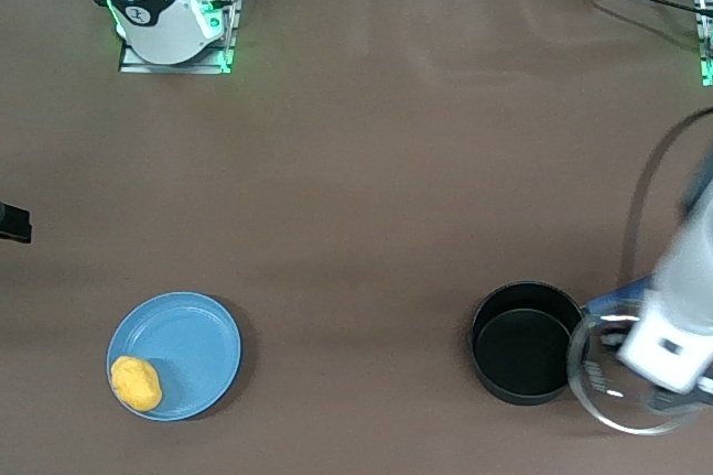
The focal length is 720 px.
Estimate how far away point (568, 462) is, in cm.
104.2
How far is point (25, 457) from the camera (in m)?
1.042
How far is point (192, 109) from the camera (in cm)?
123.3
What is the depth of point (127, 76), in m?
1.252
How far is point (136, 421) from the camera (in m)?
1.050
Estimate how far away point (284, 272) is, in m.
1.137
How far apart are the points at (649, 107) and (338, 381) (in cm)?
69.9
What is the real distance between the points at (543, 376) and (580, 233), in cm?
24.6
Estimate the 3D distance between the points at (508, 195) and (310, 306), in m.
0.368
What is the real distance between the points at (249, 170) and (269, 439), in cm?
45.1
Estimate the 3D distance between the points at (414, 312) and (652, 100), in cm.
55.6
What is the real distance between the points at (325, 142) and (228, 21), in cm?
30.8
